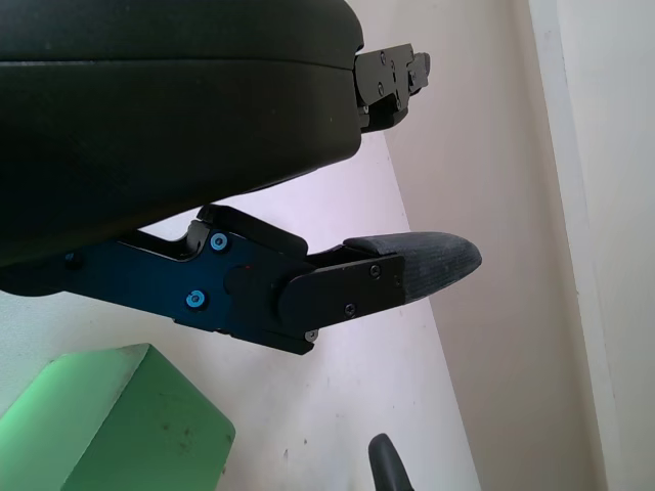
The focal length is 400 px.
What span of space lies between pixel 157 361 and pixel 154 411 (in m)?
0.01

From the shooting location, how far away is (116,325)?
5.95 inches

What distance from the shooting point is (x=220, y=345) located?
196 millimetres

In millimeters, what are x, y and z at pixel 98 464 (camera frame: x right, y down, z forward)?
(-51, 50, 90)

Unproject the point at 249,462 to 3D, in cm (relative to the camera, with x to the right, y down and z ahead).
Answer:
(-3.8, 10.9, 19.6)

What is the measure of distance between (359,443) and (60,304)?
0.24 meters

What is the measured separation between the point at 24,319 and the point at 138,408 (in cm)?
5.6

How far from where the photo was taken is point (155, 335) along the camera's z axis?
0.17m

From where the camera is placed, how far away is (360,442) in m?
0.30

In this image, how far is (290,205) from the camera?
0.28 metres

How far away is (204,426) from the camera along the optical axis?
117 millimetres

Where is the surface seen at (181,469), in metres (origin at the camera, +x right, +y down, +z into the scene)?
(-0.039, 0.061, 0.107)

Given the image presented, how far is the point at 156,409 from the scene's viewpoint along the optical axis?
0.343 ft

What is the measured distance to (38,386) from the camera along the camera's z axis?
12.2 centimetres

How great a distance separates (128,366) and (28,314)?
0.05 m

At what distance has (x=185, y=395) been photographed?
11.4cm
